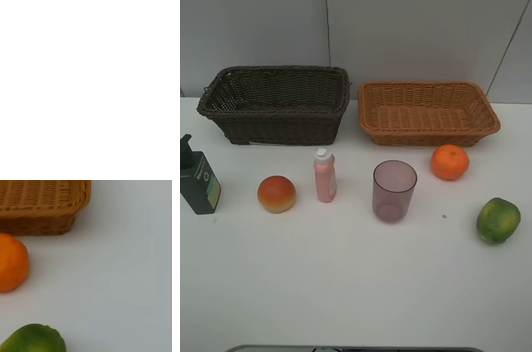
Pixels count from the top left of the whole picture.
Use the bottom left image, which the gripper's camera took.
- the point at <154, 285> observed depth: 0.48 meters
- the point at <143, 293> z distance from camera: 0.47 meters
- more remote of the point at <156, 330> and the point at <112, 235>: the point at <112, 235>
